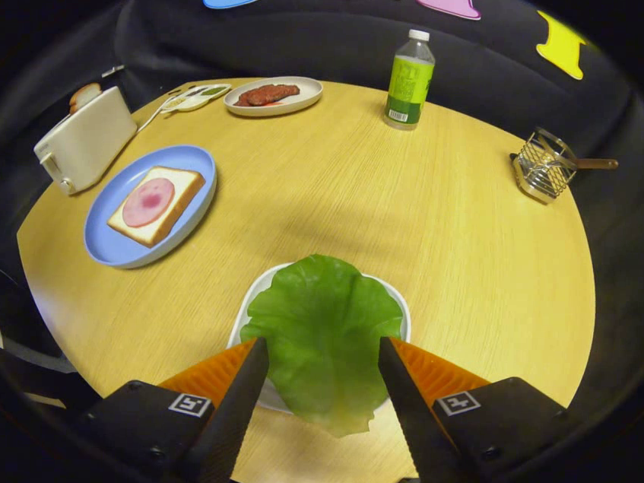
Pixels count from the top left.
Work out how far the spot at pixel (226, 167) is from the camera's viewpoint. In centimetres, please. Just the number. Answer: 31.8
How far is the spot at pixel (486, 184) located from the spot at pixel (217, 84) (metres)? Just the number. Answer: 0.694
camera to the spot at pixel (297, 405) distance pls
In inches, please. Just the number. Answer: 5.3
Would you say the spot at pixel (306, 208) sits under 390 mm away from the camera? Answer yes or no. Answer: yes
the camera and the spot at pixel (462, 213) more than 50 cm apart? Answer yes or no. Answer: no
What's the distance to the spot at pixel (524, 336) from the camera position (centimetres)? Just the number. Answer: 16.7
